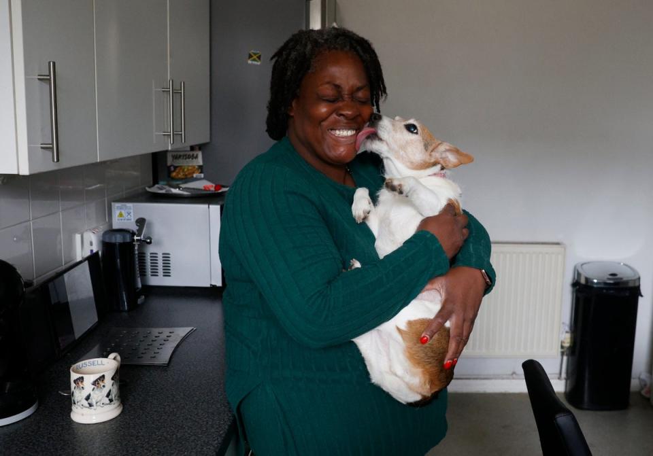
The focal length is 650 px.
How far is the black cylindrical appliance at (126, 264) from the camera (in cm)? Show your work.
Edge pixels: (126, 228), (126, 311)
Physical size ≈ 28.0 cm
Apparent size = 311 - 228 = 83 px
Distance = focal length × physical size / apparent size = 650 × 28.0 / 83 = 219.3 cm
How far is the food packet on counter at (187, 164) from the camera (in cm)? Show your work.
Edge pixels: (166, 164), (203, 164)
Physical size ≈ 16.3 cm
Apparent size = 203 - 166 = 37 px
Distance = focal length × physical size / apparent size = 650 × 16.3 / 37 = 286.4 cm
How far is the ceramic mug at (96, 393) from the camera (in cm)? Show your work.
Edge pixels: (96, 357), (96, 423)
Physical size ≈ 13.8 cm
Apparent size = 423 - 357 = 66 px
Distance = focal length × physical size / apparent size = 650 × 13.8 / 66 = 135.9 cm
